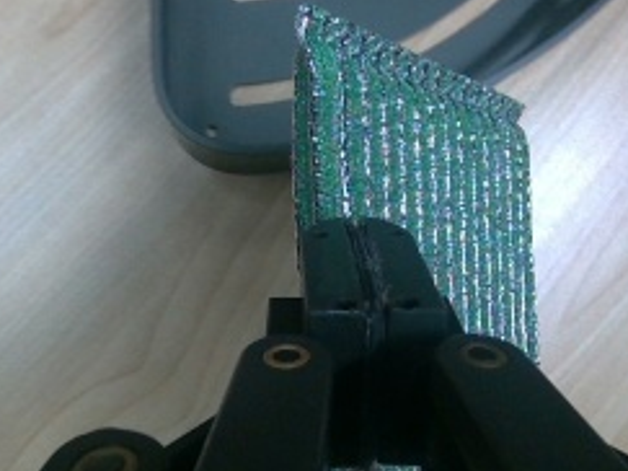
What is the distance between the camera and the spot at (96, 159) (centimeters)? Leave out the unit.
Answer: 20.9
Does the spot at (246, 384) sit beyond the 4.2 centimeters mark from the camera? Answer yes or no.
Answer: Yes
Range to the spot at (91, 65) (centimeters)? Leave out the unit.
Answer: 21.1
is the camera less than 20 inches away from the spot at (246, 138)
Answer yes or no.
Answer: Yes
